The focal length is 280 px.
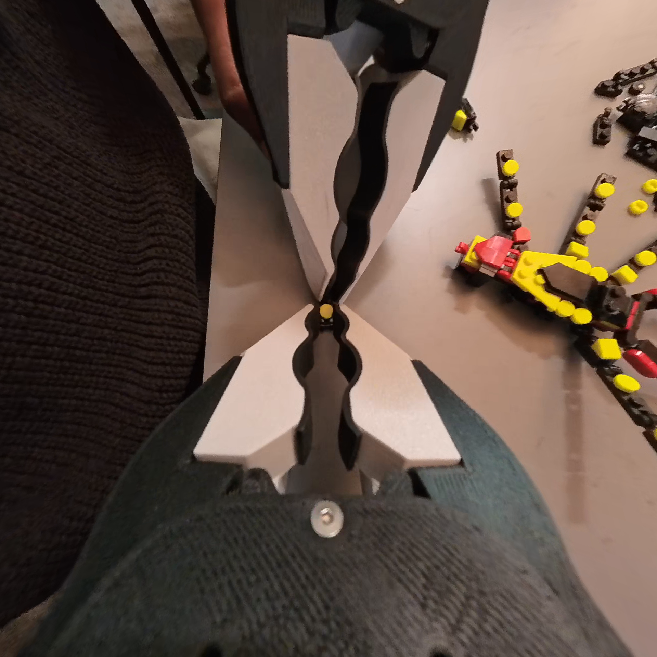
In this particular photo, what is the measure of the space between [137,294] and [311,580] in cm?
14.3

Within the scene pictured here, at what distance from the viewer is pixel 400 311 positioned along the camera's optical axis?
158 millimetres

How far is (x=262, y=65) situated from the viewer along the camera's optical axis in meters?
0.079

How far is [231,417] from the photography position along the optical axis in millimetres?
73

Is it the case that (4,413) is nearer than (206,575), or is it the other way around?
(206,575)

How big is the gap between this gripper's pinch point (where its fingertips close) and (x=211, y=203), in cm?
11.8

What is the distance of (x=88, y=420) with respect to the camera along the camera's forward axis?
0.122 metres

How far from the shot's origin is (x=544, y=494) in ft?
0.447

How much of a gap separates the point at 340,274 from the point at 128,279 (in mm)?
105

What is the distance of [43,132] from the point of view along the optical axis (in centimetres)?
12.0

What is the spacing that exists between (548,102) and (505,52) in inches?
1.90

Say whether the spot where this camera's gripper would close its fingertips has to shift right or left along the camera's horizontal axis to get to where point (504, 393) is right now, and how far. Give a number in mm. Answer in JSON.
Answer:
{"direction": "right", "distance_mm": 94}

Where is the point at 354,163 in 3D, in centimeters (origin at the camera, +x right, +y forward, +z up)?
(1.3, 13.4, 8.0)

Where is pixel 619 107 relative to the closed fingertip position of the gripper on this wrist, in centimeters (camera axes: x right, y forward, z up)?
(18.3, 2.0, 12.4)

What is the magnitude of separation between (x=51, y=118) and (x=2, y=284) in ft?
0.264

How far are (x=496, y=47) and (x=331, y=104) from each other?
194 millimetres

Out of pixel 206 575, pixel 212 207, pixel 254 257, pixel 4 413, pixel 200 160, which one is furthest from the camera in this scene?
pixel 200 160

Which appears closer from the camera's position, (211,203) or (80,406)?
(80,406)

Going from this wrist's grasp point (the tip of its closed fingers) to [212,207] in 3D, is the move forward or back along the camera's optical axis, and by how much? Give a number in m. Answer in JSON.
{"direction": "forward", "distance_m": 0.039}

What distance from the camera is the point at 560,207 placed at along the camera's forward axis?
0.547 ft

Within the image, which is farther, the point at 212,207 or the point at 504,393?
the point at 212,207

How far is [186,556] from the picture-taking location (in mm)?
45

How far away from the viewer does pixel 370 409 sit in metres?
0.076

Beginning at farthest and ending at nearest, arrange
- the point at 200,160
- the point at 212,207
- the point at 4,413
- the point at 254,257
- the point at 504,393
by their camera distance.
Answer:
the point at 200,160 → the point at 212,207 → the point at 254,257 → the point at 504,393 → the point at 4,413

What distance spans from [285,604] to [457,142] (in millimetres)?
230

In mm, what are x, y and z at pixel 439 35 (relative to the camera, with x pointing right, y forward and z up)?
(39, 96, 102)

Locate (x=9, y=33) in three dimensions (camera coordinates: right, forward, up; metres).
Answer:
(-0.135, 0.117, 0.125)
